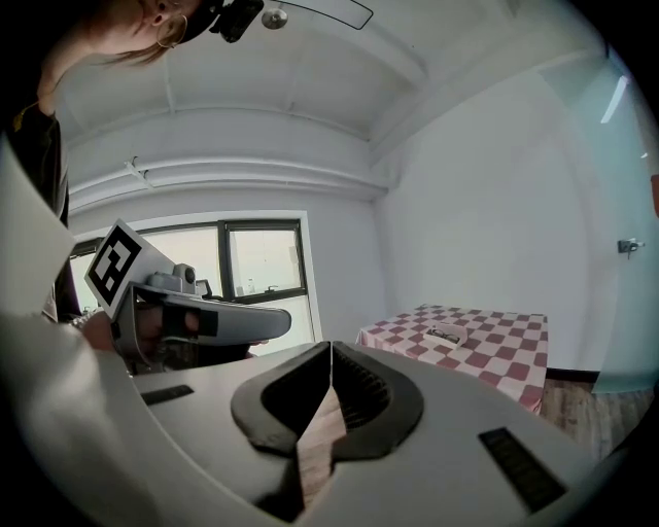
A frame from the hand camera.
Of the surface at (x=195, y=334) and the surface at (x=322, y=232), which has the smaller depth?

the surface at (x=195, y=334)

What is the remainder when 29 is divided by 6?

The remainder is 5, since 6 times 4 is 24.

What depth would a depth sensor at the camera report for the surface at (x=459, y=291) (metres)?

~1.22 metres

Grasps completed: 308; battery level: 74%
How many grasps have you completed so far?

308 grasps

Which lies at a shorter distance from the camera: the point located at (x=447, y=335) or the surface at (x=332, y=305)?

the point located at (x=447, y=335)

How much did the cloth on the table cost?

I can't tell what the tablecloth cost from a photo.

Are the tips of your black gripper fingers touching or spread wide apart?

Touching, or nearly so

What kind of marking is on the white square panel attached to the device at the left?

A black and white blocky marker

